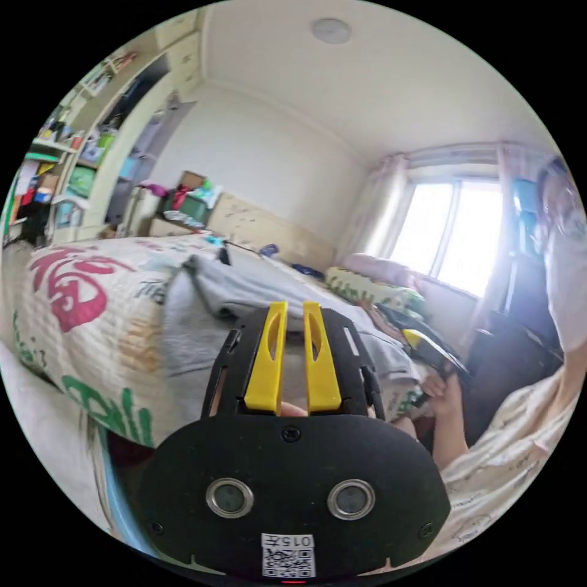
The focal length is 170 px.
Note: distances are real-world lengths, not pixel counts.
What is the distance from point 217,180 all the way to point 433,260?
14.955 feet

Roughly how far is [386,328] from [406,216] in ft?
11.301

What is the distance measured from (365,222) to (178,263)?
391.6 cm

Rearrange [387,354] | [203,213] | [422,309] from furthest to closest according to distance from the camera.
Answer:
[203,213] > [422,309] > [387,354]

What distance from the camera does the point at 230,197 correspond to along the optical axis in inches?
125.55

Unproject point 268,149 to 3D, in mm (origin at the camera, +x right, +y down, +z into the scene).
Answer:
(-621, -3400, 3001)

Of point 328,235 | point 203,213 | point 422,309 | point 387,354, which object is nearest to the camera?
point 387,354

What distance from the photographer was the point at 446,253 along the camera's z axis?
2.242m

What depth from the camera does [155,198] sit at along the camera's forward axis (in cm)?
222.3

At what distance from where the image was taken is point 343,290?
243.9cm

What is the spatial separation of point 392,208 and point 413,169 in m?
1.203

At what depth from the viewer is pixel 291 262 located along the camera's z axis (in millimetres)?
4164

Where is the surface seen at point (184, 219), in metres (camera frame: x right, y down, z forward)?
(-1.939, -1.406, 2.464)

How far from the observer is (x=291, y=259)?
4147 mm

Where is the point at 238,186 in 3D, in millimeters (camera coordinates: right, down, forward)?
(-1240, -2473, 3174)

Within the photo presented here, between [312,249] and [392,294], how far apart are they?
114.72 inches

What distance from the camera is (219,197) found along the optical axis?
3091 millimetres

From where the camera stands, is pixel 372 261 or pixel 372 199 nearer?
pixel 372 261

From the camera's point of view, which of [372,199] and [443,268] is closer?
[443,268]

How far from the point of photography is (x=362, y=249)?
3362mm

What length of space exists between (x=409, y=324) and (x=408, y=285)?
108.2 centimetres

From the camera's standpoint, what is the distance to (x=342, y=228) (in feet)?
14.569

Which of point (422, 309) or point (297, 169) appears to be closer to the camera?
point (422, 309)
